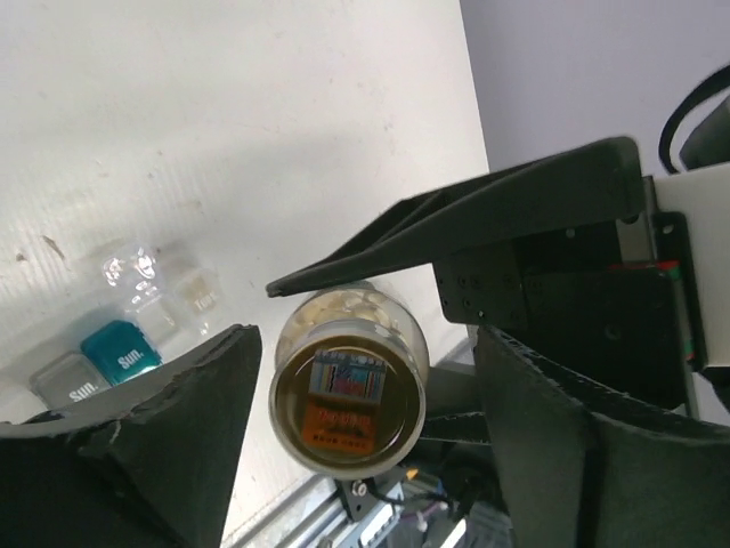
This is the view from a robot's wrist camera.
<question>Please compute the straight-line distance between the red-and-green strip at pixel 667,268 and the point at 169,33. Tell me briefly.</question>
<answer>Somewhere around 314 mm.</answer>
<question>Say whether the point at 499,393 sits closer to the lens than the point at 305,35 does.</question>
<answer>yes</answer>
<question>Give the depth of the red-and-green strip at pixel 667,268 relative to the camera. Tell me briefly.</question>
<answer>The camera is 126 mm from the red-and-green strip at pixel 667,268.</answer>
